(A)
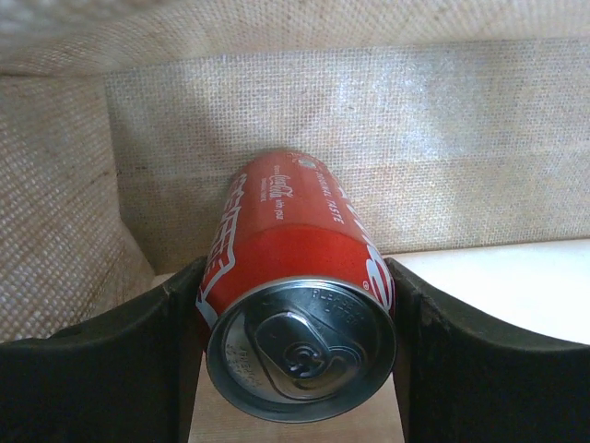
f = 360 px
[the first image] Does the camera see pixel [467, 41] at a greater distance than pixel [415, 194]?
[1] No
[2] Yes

[1]

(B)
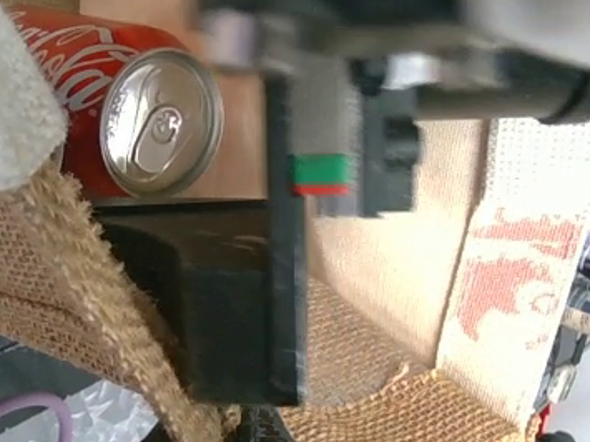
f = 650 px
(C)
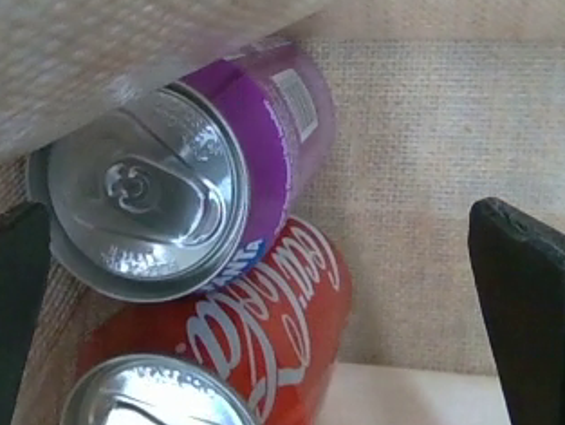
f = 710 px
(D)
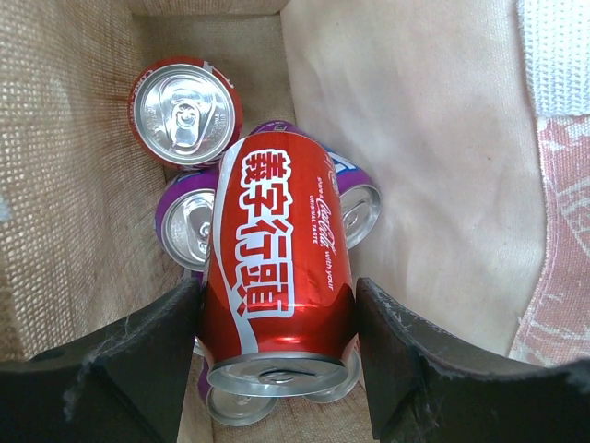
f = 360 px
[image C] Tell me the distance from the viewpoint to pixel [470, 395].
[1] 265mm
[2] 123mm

[1]

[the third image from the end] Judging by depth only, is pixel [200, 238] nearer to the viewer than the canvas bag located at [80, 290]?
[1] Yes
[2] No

[2]

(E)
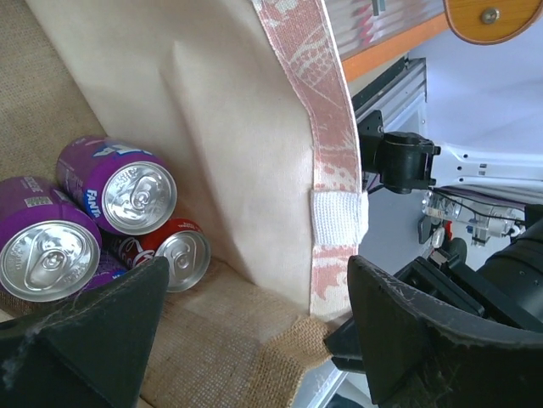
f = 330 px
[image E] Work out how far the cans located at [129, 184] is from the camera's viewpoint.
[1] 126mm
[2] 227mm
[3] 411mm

[2]

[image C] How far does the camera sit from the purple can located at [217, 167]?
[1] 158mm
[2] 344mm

[1]

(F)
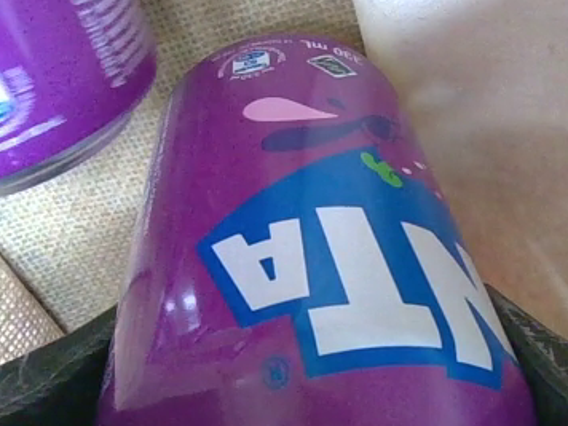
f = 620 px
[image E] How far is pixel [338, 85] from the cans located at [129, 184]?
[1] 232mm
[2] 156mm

[2]

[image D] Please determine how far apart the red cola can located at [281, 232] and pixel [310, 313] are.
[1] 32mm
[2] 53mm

[1]

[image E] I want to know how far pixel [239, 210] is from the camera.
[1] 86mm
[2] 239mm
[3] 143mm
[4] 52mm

[2]

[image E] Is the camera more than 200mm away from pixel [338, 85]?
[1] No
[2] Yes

[1]

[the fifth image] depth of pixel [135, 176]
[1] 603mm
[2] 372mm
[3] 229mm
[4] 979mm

[3]

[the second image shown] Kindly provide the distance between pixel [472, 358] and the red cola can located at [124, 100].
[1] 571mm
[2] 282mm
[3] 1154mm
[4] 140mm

[4]

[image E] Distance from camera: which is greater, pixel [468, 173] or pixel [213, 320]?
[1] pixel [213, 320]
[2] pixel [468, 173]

[2]

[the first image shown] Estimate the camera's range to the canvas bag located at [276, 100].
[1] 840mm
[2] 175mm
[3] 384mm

[2]

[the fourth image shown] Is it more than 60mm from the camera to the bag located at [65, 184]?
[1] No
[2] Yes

[2]

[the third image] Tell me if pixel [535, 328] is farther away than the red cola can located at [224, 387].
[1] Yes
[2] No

[2]

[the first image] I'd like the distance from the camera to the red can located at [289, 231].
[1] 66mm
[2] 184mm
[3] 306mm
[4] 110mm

[4]

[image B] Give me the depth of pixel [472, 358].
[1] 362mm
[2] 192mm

[2]

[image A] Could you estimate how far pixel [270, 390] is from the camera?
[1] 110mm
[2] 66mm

[1]

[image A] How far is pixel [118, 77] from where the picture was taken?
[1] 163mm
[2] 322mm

[1]

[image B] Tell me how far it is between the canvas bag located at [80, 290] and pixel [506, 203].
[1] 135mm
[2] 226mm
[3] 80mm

[1]

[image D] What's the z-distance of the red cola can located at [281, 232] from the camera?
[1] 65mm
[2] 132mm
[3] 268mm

[2]

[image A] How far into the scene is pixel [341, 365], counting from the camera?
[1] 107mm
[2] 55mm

[1]

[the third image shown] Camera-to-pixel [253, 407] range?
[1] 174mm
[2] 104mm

[1]

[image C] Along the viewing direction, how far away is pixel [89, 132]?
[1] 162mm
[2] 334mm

[1]

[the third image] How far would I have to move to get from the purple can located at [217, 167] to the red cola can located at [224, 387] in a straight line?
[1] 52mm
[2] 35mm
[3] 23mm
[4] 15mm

[1]

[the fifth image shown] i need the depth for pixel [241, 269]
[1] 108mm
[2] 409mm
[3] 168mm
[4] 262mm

[4]

